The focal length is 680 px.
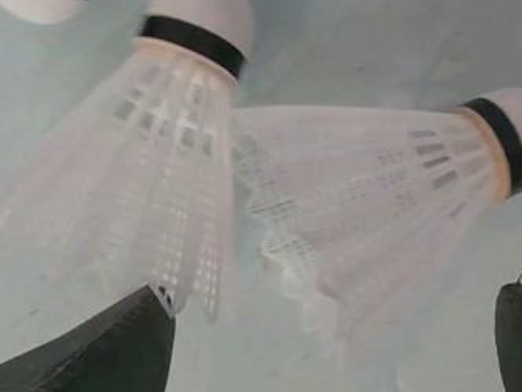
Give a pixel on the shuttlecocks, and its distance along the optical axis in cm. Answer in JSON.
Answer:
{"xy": [376, 193], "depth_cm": 15.2}

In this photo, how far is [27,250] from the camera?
0.195 metres

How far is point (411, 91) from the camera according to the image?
7.06 inches

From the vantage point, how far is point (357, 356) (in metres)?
0.192

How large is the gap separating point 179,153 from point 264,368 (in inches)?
2.74

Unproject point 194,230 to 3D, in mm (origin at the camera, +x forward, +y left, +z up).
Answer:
(173, 16, -9)

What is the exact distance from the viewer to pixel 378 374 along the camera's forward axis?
7.57 inches

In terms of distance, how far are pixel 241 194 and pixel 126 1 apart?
5.8 centimetres

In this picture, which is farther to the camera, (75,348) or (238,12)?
(238,12)

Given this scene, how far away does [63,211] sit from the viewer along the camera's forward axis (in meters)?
0.185

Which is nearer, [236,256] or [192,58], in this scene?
[192,58]

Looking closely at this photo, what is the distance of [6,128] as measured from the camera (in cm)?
19.0

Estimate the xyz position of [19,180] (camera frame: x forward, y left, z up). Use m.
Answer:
(0.191, 0.065, 0.004)

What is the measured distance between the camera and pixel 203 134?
0.534 ft

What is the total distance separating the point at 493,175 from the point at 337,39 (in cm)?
5.6

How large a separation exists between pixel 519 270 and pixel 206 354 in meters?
0.092

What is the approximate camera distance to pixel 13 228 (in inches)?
7.64
